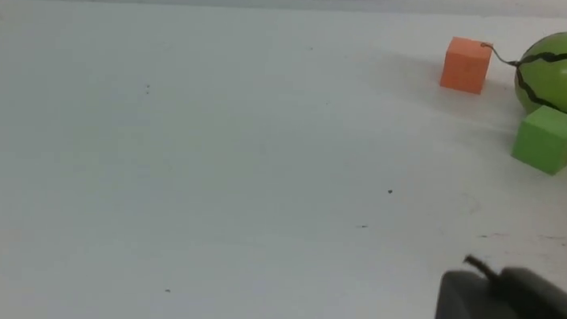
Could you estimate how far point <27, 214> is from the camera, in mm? 498 millimetres
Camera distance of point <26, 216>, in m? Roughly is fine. 0.50 metres
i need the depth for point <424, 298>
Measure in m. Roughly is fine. 0.46 metres
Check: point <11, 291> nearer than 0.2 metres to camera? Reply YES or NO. NO
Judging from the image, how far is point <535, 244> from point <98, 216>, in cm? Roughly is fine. 30 centimetres
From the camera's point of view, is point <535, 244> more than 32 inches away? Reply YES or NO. NO
